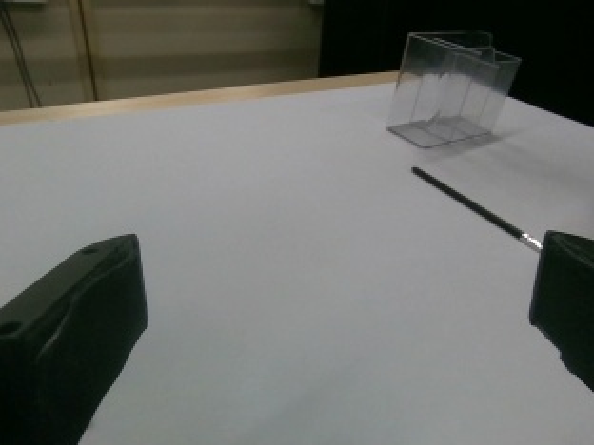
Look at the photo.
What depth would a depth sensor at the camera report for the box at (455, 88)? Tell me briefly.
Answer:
0.399 meters from the camera.
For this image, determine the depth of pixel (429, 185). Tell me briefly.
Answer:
Roughly 0.365 meters from the viewpoint.
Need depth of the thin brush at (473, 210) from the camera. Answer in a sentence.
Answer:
That's 0.338 meters.
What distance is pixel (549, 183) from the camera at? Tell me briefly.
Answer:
About 0.397 meters from the camera.
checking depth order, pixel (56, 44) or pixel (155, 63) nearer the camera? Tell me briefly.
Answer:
Looks like pixel (56, 44).
